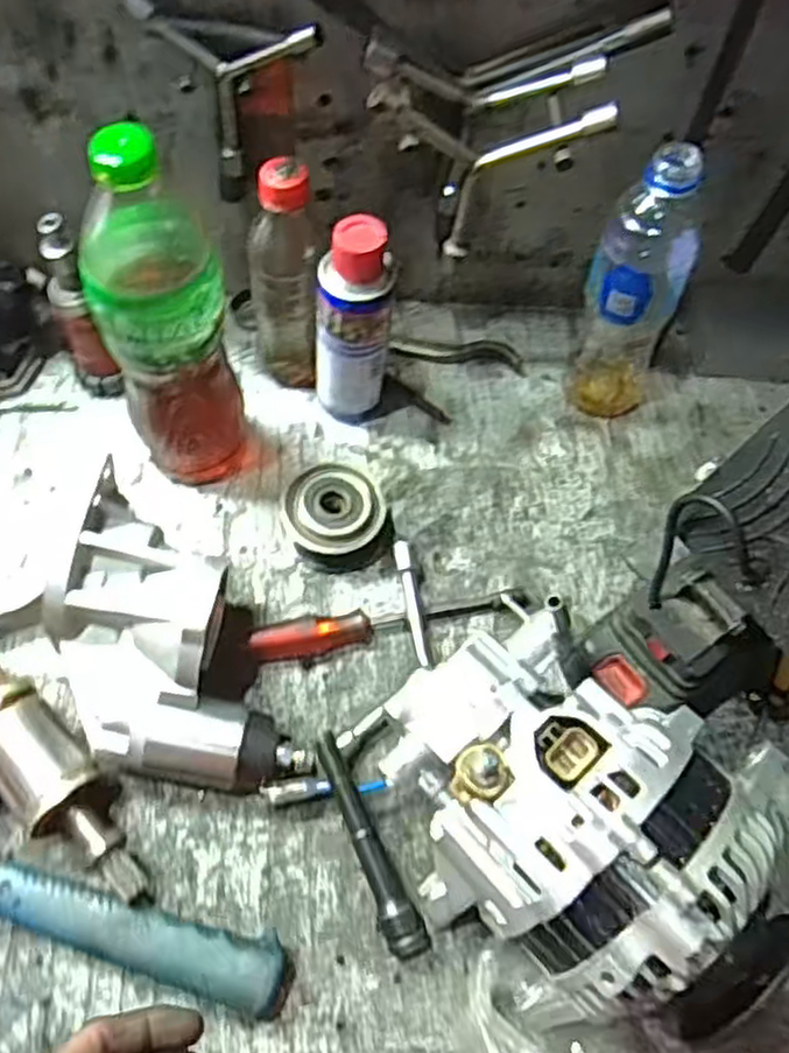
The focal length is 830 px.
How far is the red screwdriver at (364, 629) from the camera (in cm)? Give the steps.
Opposite edges: (248, 649), (525, 597)
Physical size across the view ≈ 19.2 cm
Size in the image = √((525 − 248)² + (649 − 597)²) = 282 px
Depth = focal length × physical size / size in the image = 830 × 19.2 / 282 = 56.5 cm
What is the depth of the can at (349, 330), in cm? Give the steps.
Opposite edges: (355, 213), (353, 423)
Physical size across the view ≈ 14.8 cm
Size in the image = √((355 − 353)² + (423 − 213)²) = 210 px
Depth = focal length × physical size / size in the image = 830 × 14.8 / 210 = 58.5 cm
